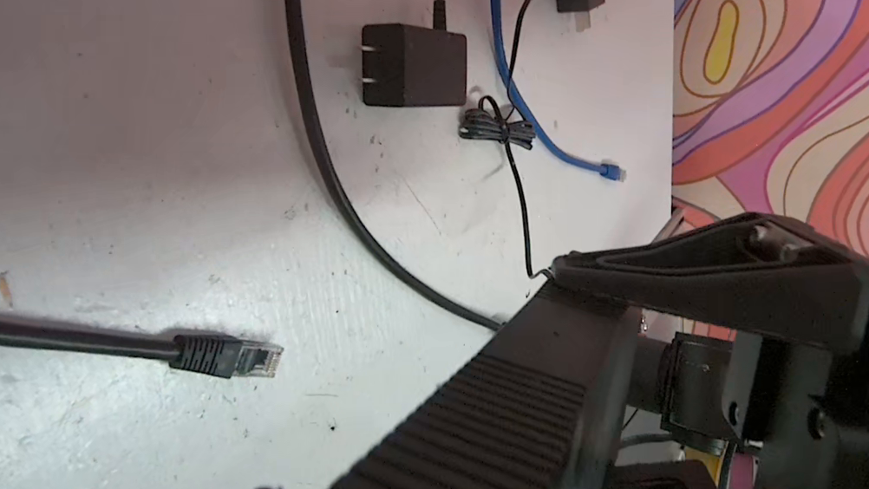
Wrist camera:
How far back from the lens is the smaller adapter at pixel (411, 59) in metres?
0.262
